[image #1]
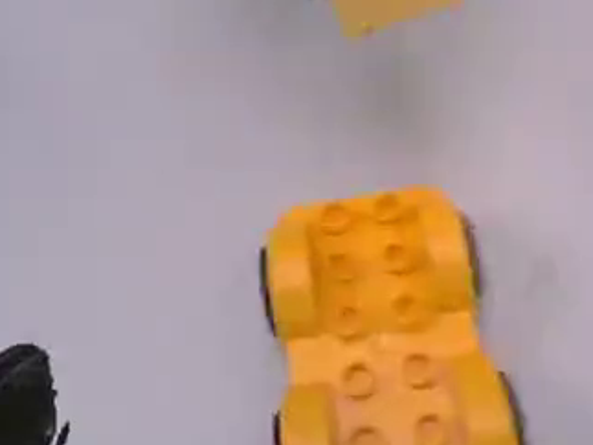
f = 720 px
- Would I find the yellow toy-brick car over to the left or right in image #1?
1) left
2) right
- 2)
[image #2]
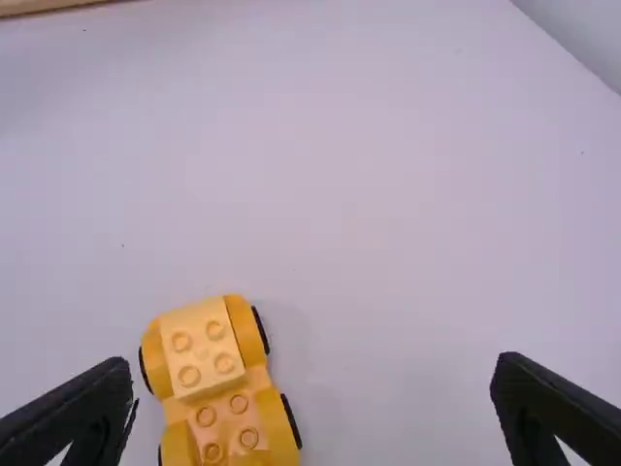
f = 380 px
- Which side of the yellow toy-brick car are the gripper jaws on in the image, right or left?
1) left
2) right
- 2)
